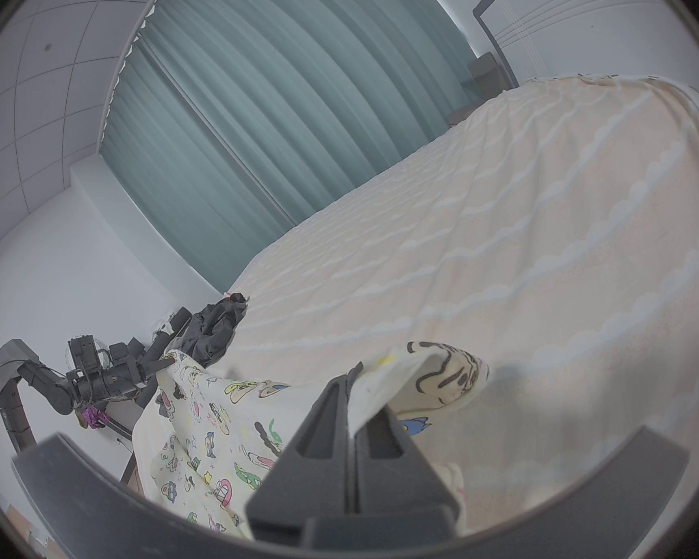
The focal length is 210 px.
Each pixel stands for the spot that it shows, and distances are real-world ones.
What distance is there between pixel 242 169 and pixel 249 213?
0.390 m

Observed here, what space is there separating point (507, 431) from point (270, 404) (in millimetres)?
157

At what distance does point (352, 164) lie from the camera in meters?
1.302

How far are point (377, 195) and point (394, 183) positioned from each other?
0.242 feet

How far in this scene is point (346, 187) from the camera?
1.418 metres

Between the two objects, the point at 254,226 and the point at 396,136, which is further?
the point at 254,226

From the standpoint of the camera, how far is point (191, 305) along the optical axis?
7.069ft

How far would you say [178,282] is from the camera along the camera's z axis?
2.083 meters

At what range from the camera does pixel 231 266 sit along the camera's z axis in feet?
7.007

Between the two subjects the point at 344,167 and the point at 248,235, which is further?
the point at 248,235

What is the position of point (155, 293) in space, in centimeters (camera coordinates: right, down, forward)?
(-221.7, 19.0, 187.2)

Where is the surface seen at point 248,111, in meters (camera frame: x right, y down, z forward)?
(-0.709, -1.172, 1.119)

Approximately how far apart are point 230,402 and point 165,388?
30.8cm

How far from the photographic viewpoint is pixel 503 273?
18.8 cm

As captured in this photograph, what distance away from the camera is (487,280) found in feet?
0.654

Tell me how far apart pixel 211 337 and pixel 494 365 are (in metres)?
0.654

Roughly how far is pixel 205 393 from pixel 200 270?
2.693 metres

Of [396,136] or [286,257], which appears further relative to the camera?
[396,136]

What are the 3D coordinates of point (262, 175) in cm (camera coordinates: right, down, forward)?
(-67.1, -79.4, 143.5)

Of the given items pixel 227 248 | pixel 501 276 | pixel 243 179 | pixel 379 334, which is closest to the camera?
pixel 501 276

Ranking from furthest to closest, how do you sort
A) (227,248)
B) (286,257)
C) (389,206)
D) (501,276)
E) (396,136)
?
(227,248)
(396,136)
(286,257)
(389,206)
(501,276)

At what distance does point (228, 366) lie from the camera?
1.500ft

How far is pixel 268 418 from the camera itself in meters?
0.103
